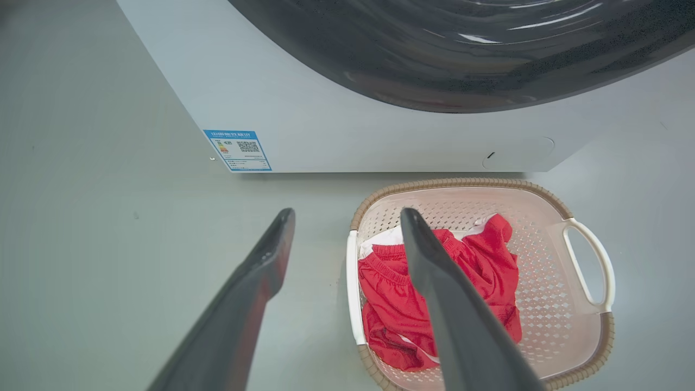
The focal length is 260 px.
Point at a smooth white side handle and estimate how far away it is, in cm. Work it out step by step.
Pixel: (351, 257)
Edge pixels: (349, 232), (358, 344)
Span in the image = sqrt((358 - 349)**2 + (344 - 232)**2) = 112 px
True span ~ 11.7 cm
Depth = focal length * true span / span in the image = 260 * 11.7 / 112 = 27.2 cm
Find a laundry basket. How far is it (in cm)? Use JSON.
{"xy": [566, 344], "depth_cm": 31.2}
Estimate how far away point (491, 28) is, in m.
0.225
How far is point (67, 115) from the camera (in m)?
0.518
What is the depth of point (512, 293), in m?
0.392
